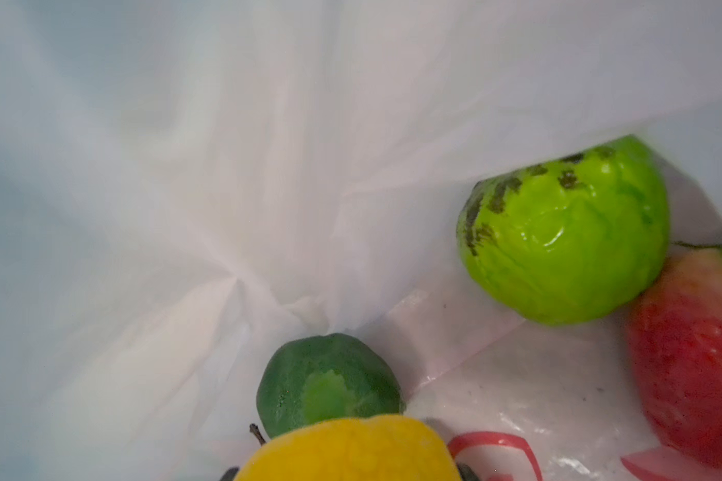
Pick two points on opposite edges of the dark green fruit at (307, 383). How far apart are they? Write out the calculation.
Real span: about 7.6 cm
Edges: (257, 393), (389, 368)
Span in pixels = sqrt((389 - 257)^2 + (393 - 368)^2) = 134 px
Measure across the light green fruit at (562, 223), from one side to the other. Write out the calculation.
Real span: about 5.9 cm
Edges: (544, 163), (592, 319)
Span in pixels = sqrt((592 - 544)^2 + (319 - 163)^2) = 163 px
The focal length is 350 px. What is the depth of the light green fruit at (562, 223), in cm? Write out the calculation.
Depth = focal length * real span / span in pixels = 350 * 5.9 / 163 = 12.7 cm
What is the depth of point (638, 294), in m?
0.14
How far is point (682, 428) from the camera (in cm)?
12.4
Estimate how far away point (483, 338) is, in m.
0.19
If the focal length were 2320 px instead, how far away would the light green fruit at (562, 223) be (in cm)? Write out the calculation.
Depth = focal length * real span / span in pixels = 2320 * 5.9 / 163 = 84.0 cm
